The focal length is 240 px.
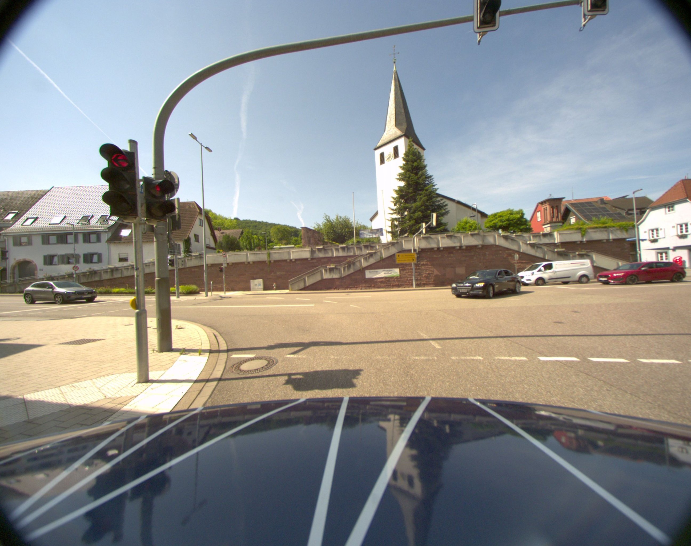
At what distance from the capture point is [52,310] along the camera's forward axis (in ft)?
47.1

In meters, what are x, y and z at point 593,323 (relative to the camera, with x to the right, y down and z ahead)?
(7.01, 1.36, 6.90)

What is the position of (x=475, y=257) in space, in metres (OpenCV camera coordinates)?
(13.07, -1.86, 24.65)

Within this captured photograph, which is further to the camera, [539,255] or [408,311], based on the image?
[539,255]

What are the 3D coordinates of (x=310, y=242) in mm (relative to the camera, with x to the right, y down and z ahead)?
(-5066, -4704, 34145)

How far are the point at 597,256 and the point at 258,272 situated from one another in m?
35.2

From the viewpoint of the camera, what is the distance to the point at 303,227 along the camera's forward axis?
33.7m

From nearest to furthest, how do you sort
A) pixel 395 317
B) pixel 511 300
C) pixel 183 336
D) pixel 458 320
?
pixel 183 336, pixel 458 320, pixel 395 317, pixel 511 300

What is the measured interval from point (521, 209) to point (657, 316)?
26192mm

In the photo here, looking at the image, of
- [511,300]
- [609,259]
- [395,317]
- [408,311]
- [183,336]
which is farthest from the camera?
[609,259]

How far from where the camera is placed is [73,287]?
712 inches

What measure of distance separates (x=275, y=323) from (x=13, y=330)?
29.6ft

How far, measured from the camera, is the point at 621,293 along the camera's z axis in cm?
1276

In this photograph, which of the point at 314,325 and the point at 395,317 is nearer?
the point at 314,325

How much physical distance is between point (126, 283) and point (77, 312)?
1927 cm

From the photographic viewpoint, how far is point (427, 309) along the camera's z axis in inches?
412

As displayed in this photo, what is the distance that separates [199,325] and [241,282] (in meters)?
21.4

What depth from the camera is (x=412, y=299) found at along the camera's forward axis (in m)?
14.4

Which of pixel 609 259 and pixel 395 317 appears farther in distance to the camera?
pixel 609 259

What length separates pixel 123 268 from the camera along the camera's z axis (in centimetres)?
2899

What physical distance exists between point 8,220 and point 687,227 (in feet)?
282

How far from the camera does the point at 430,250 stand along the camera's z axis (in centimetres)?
2447

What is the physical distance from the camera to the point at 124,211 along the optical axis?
9.61 feet
